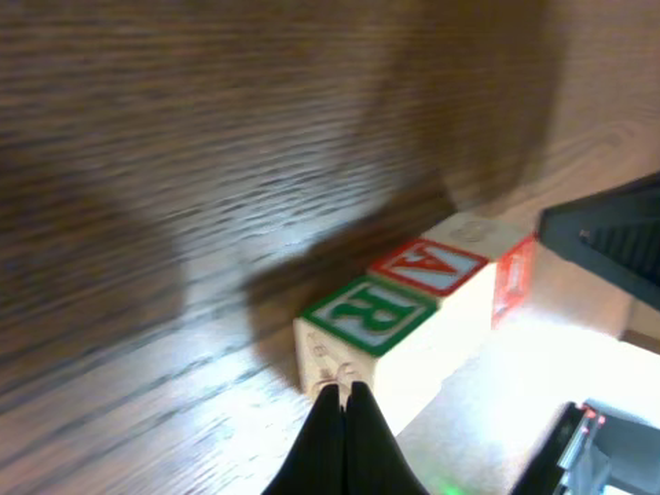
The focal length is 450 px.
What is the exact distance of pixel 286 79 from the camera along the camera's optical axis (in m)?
0.102

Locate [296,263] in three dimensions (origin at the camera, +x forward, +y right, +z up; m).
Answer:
(0.120, -0.009, -0.004)

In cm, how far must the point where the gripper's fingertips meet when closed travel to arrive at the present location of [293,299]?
3.6

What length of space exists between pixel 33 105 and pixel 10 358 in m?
0.042

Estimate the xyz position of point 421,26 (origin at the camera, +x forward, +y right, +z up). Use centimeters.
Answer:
(13.1, 2.7, 6.6)

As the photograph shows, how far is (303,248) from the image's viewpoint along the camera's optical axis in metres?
0.120

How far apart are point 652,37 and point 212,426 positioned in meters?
0.416

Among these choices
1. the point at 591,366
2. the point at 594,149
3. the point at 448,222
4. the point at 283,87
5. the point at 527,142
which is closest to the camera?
the point at 283,87

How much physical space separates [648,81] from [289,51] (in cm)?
39.3

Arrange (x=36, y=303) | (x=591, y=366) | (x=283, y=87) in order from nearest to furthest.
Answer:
(x=36, y=303) < (x=283, y=87) < (x=591, y=366)

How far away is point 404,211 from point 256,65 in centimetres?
7.3

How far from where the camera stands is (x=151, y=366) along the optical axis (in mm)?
97

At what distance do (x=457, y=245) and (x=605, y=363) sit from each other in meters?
0.632

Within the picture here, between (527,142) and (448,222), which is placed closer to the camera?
(448,222)

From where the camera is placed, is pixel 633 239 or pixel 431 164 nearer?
pixel 431 164

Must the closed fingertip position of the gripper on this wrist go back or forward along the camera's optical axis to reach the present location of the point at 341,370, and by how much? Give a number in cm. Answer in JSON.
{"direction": "forward", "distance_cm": 2.0}

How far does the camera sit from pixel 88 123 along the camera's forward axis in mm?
76

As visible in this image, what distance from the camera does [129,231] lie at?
86 mm

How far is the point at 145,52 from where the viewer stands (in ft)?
0.261

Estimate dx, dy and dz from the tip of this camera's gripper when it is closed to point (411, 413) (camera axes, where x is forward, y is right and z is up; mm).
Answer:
(30, 20, -13)

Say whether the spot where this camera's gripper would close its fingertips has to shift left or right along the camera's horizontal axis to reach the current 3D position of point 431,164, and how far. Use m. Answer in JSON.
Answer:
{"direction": "right", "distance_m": 0.032}

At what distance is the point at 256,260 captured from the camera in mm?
110

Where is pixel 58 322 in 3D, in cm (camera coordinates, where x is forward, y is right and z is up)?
(8.1, -4.8, -1.3)

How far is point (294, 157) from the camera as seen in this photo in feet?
0.361

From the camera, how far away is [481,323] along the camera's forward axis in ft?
0.476

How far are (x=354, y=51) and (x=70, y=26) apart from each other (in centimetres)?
6.6

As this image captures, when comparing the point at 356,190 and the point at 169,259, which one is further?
the point at 356,190
